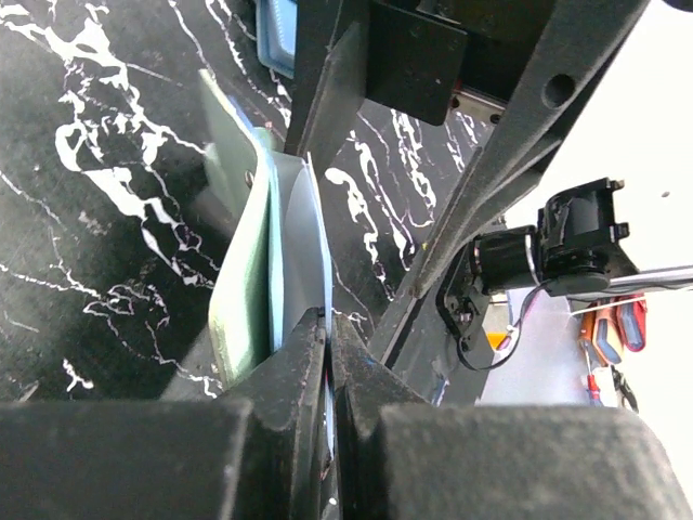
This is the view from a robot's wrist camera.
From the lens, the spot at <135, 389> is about 0.20 meters away.
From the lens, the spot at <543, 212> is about 0.46 meters away.
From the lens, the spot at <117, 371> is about 0.20 meters away.
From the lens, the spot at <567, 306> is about 0.75 meters away.
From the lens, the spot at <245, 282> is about 0.12 meters away.
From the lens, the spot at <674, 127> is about 0.60 meters away.
